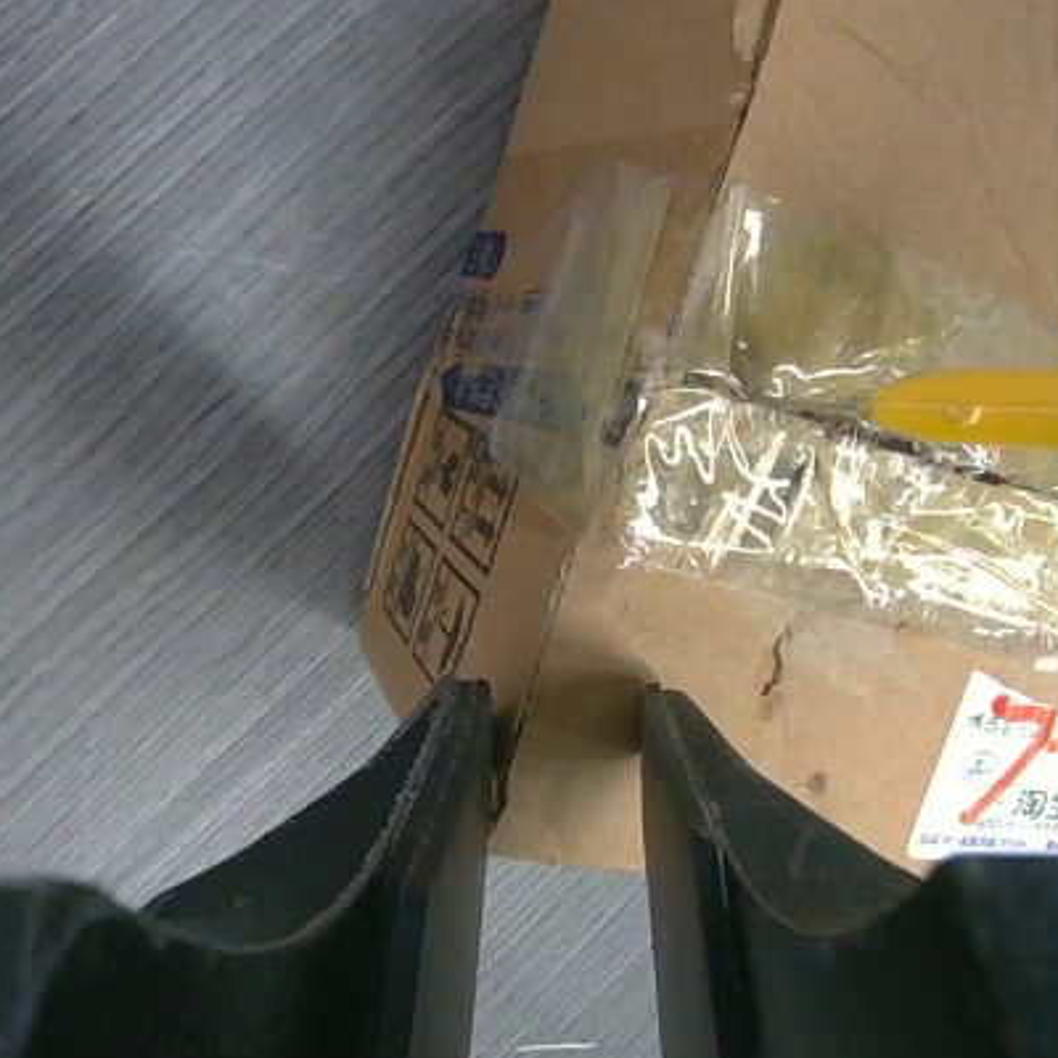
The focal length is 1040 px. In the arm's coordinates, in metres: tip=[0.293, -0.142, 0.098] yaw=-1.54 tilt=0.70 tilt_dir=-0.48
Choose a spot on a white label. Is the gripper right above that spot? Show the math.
White label: pixel (1032, 778)
Going straight down, the gripper lands at: (560, 701)
Gap right in the image ≈ 0.091 m
Gap up in the image ≈ -0.030 m
Image right, in the arm's axes = (cos(yaw), sin(yaw)) = (cos(-1.54), sin(-1.54)) = (0.031, -1.000)
Image up, in the arm's axes = (-sin(yaw), cos(yaw)) = (1.000, 0.031)
Move = gap right × image right + gap up × image up = 0.091 × (0.031, -1.000) + (-0.030) × (1.000, 0.031) = (-0.027, -0.092) m
Target = tip + move = (0.293, -0.142) + (-0.027, -0.092) = (0.266, -0.234) m
Length of the move = √((-0.027)² + (-0.092)²) = 0.096 m
Lined up (within 0.02 m)? 0.096 ≥ 0.02, so no
